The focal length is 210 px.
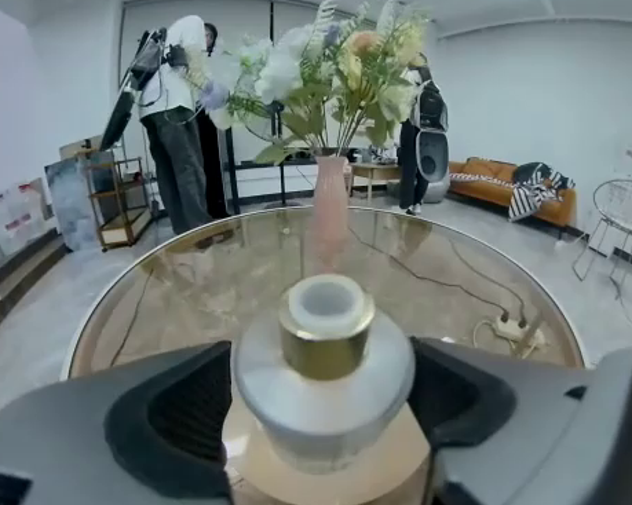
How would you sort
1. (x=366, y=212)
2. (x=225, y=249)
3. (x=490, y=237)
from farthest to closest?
(x=490, y=237)
(x=366, y=212)
(x=225, y=249)

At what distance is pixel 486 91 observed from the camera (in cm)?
191.5

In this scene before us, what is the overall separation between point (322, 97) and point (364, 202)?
2116 millimetres

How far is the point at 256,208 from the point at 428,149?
66.93 inches

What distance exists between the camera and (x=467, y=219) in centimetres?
181.4

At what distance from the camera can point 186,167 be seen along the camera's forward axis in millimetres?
1045

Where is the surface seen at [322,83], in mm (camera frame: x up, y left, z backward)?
(176, -7, -179)

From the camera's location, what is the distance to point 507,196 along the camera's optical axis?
5.773 ft

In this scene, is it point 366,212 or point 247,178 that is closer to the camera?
point 366,212

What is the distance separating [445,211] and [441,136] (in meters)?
0.88

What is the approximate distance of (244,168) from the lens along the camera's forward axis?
2.24 metres

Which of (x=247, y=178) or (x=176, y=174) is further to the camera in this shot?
(x=247, y=178)

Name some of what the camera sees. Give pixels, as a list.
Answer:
- container [321, 373]

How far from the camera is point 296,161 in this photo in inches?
95.08

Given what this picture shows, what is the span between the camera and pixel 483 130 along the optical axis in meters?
2.18

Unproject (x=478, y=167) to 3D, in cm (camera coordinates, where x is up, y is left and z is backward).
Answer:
(114.0, -220.8, -227.3)

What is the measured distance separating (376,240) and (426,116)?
1623mm

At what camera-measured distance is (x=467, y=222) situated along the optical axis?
173.1 cm
